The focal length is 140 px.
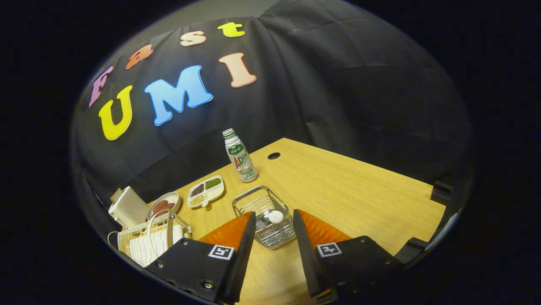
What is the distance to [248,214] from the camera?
131 millimetres

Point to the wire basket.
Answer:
[264, 212]

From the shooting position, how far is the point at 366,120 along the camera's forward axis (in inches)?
23.94

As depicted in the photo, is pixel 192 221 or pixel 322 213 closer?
pixel 322 213

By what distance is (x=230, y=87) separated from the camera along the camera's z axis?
2.241ft

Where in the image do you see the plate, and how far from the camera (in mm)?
(173, 198), 453 mm

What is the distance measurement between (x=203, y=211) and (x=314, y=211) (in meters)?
0.329

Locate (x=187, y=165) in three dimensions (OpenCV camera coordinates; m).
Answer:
(-0.477, 0.049, 0.659)

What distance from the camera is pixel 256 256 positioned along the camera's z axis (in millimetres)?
194

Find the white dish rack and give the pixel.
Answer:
[146, 241]

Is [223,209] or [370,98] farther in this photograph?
[370,98]

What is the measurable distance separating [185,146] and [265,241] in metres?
0.683

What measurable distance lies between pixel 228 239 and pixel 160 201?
601 millimetres

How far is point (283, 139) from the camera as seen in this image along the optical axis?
2.500 feet

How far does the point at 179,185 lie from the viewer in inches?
25.40

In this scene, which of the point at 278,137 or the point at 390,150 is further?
the point at 278,137

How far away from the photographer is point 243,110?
0.752 m

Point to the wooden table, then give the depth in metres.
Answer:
(359, 199), 0.242 metres

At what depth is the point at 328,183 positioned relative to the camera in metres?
0.326

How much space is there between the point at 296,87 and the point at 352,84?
0.353 meters

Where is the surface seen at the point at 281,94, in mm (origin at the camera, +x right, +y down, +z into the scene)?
(45, -469, 802)
